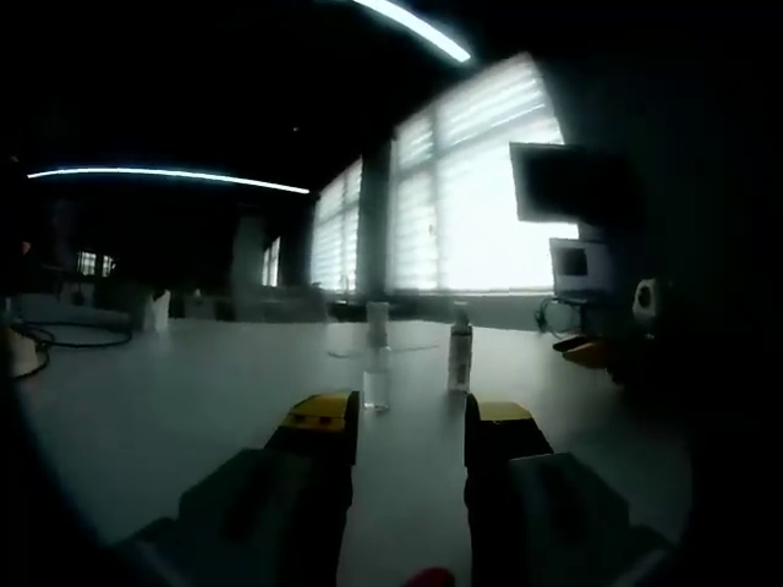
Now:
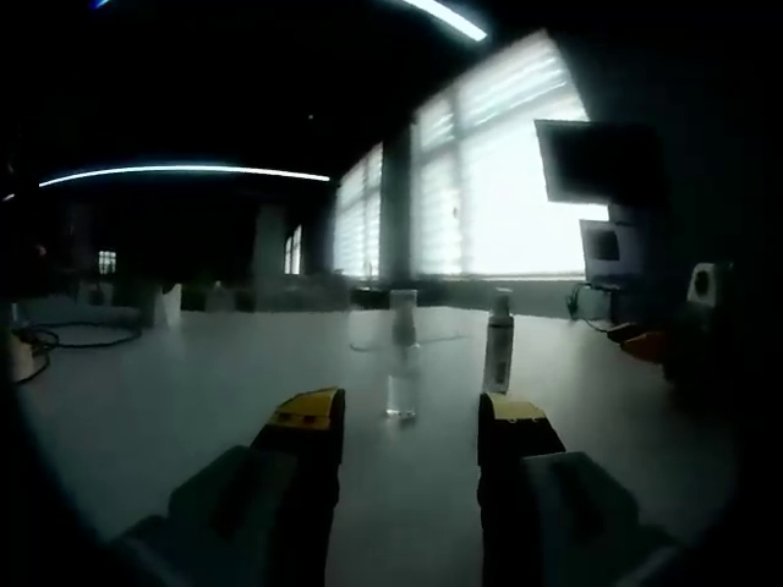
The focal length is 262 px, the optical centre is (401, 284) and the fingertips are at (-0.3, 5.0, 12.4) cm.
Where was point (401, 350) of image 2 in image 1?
[374, 354]
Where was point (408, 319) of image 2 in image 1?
[380, 326]
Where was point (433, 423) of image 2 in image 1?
[406, 424]
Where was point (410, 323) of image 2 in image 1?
[382, 329]
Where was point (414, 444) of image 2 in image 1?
[388, 442]
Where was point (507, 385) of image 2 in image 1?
[467, 385]
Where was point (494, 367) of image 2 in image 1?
[456, 369]
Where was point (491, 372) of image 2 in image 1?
[453, 374]
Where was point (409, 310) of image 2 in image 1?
[382, 318]
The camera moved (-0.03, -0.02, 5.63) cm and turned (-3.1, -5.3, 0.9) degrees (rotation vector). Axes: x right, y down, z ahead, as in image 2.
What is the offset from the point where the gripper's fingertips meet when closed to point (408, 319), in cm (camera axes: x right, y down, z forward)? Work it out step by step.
Match in image 1: (380, 326)
Lens distortion: small
With the camera's turn undone = (380, 326) rotated by (3.1, 5.3, -0.9) degrees = (405, 312)
Shift in y = 312 - 319 = -7 px, too small to triangulate
Estimated depth ≈ 23.4 cm
Right of the camera = (x - centre x) · depth / focal length = (408 - 401) · 23.4 / 262 = 0.6 cm
Down from the camera = (y - centre y) · depth / focal length = (319 - 284) · 23.4 / 262 = 3.1 cm
From the fingertips = (right, down, depth) - fingertips = (0.6, 3.1, 23.4) - (-0.3, 5.0, 12.4) = (0.9, -1.9, 11.0) cm
Is that point where the fingertips would close? no
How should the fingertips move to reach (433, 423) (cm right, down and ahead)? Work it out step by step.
Match in image 1: (406, 424)
Lens distortion: too large to triangulate
Estimated depth ≈ 21.5 cm
Right of the camera ≈ 2.9 cm
Down from the camera ≈ 12.8 cm
From the fingertips = (right, down, depth) - fingertips = (2.9, 12.8, 21.5) - (-0.3, 5.0, 12.4) = (3.2, 7.8, 9.1) cm
Is that point where the fingertips would close? no
